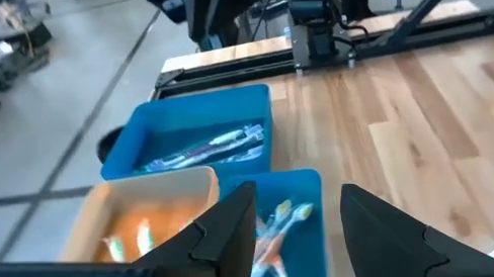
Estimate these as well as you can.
Q: Do you know how far the fingertips are from the toothbrush at (303, 209)?
A: 0.312m
